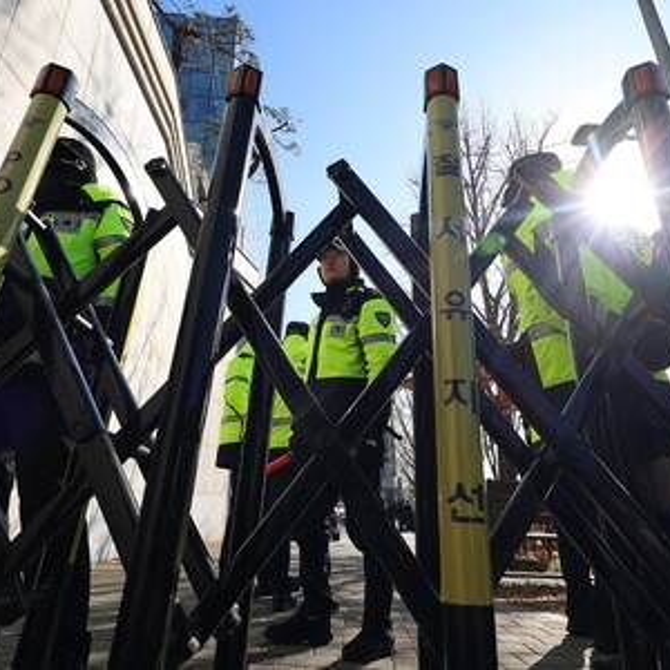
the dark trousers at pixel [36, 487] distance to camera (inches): 80
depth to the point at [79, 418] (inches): 48
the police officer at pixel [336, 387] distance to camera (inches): 120
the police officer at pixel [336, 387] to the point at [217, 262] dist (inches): 76
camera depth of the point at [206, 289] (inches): 45
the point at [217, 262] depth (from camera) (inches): 46
